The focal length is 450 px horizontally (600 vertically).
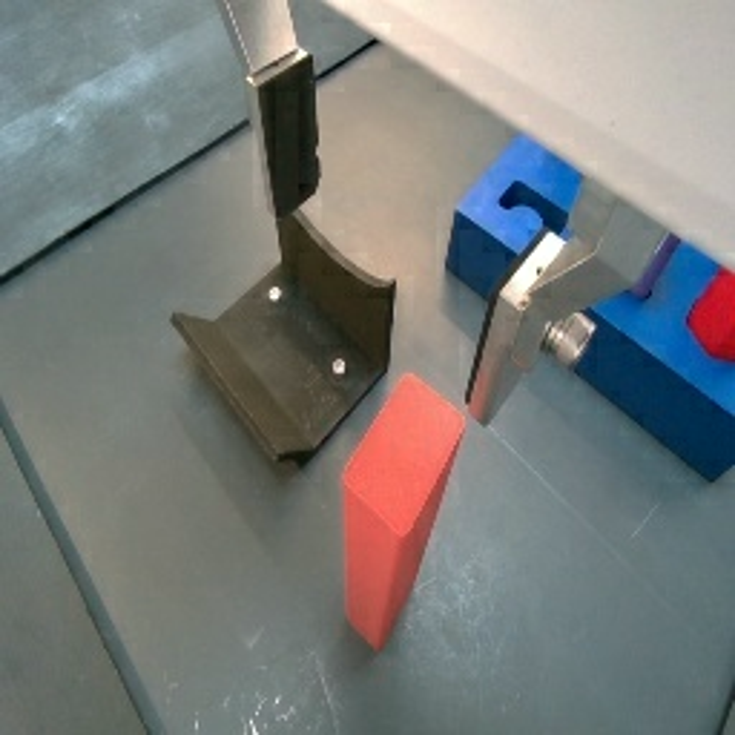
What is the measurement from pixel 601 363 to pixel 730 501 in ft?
0.345

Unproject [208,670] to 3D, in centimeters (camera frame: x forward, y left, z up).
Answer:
(25.5, 8.7, -13.1)

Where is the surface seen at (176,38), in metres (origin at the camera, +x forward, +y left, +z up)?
(0.438, 0.180, 0.243)

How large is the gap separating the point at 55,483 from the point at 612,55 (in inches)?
13.93

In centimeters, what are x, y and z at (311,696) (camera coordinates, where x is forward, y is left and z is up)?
(25.0, 2.7, -13.9)

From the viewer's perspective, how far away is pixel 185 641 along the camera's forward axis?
0.262 m

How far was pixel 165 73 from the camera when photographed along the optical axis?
0.434m

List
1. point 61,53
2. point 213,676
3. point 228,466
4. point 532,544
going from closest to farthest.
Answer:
point 213,676 < point 532,544 < point 228,466 < point 61,53

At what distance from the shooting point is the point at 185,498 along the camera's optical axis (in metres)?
0.299

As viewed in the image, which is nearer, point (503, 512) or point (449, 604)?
point (449, 604)

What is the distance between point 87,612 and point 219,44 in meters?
0.410

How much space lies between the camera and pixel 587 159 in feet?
0.236

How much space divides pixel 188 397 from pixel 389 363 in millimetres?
151

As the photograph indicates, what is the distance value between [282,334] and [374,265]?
0.316 ft

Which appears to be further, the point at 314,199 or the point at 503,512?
the point at 314,199

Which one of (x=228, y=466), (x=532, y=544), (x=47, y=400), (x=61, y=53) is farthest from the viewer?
(x=61, y=53)

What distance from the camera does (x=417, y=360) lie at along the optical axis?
1.144ft

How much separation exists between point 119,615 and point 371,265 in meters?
0.268

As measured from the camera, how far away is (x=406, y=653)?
26.0cm

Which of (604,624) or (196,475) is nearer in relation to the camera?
(604,624)

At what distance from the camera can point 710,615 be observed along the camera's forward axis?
0.269 m

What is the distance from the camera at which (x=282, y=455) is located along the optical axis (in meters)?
0.277

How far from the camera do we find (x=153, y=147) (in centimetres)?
43.1
